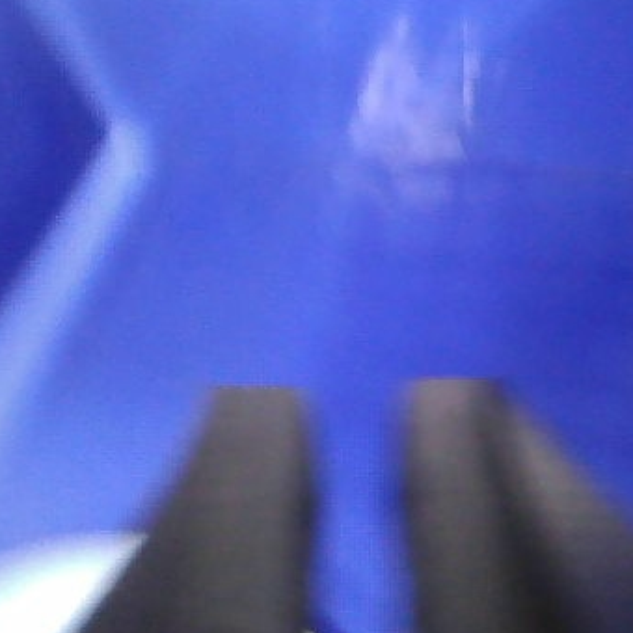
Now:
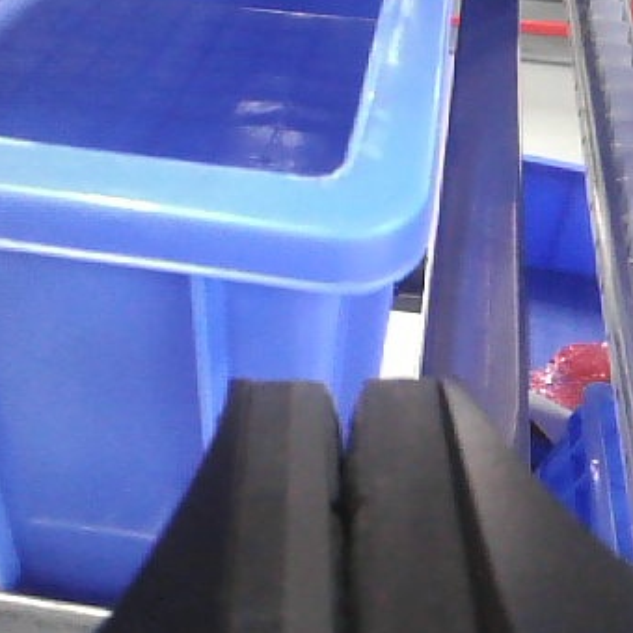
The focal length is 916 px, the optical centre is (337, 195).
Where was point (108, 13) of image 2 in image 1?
[236, 191]
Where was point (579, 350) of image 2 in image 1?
out of view
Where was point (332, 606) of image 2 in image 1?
on the gripper
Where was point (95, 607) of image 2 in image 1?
out of view
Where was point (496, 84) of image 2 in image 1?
out of view
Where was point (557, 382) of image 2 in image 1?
out of view
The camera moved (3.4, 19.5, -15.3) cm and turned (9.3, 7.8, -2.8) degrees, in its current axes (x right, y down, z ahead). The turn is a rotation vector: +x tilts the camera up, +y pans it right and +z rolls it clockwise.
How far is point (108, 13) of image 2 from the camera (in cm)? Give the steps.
Match in image 1: (236, 191)
Lens distortion: small
Without the rotation = (236, 191) rotated by (-9.3, -7.8, 2.8) degrees = (101, 335)
Disparity in y = 335 − 13 = 322 px
Pixels from centre = 335 − 195 = 140 px
Depth = (focal length × move down − pixels from centre × move ahead) / disparity = (916 × 19.5 − 140 × (-15.3)) / 322 = (17862 − (-2142)) / 322 = 20004 / 322 = 62.1 cm
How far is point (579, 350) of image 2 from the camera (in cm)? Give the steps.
Match in image 1: out of view, so can't triangulate
Depth by eye ≈ 105.1 cm
